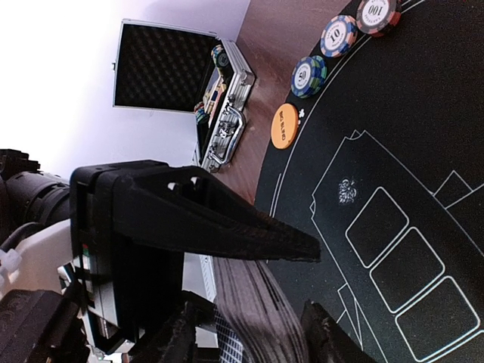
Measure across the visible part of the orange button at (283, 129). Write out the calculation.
Actual span ≈ 4.9 cm
Edges: (280, 148), (289, 103)
Span in pixels = √((289 − 280)² + (148 − 103)²) = 46 px
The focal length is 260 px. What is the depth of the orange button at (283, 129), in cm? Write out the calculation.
Depth = focal length × actual span ÷ span in pixels = 260 × 4.9 ÷ 46 = 27.7 cm
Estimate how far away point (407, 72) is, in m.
0.129
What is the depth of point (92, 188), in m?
0.088
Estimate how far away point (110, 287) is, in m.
0.088
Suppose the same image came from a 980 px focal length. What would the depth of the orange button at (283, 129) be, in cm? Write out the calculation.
Depth = focal length × actual span ÷ span in pixels = 980 × 4.9 ÷ 46 = 104.4 cm
